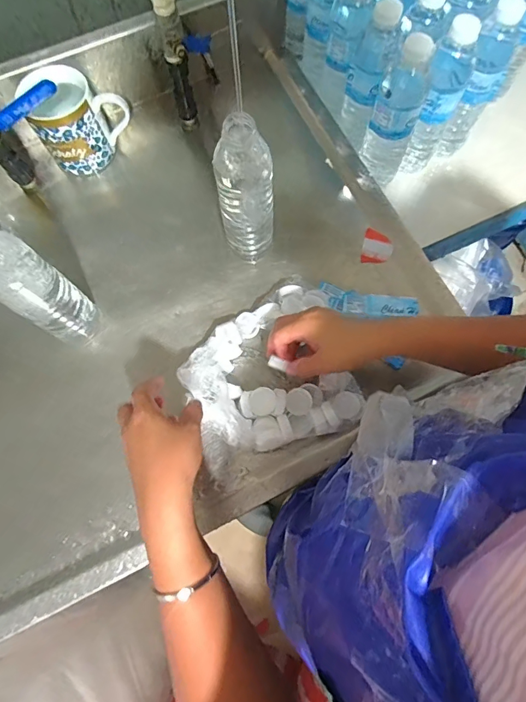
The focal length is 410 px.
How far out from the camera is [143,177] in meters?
0.607

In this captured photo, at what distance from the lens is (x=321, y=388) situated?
498 mm

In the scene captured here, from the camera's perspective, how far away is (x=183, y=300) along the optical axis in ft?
1.800

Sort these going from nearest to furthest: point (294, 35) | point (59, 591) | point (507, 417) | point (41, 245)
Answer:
point (507, 417)
point (59, 591)
point (41, 245)
point (294, 35)

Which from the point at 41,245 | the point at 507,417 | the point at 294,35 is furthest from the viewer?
the point at 294,35

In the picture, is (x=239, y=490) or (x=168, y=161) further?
(x=168, y=161)

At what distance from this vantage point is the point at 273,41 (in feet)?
2.199

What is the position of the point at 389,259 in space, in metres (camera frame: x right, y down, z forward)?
(0.170, -0.123, 0.553)

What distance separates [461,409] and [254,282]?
328 millimetres

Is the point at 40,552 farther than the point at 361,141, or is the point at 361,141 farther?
the point at 361,141

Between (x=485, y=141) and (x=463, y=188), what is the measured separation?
99 millimetres

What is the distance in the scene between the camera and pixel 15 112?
0.454m

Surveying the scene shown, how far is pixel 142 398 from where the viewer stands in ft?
1.274

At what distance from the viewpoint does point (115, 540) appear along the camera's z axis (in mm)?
467

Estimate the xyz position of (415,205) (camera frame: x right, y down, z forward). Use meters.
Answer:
(0.226, -0.216, 0.609)

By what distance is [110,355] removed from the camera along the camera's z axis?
53.2 centimetres

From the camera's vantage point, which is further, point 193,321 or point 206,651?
point 193,321

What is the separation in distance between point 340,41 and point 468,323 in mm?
405

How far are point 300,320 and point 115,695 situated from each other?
677mm

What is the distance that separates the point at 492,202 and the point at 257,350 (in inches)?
17.06

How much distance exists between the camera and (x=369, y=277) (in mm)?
550

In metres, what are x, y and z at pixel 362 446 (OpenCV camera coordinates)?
(0.067, 0.064, 0.277)

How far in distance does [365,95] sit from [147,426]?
0.490m
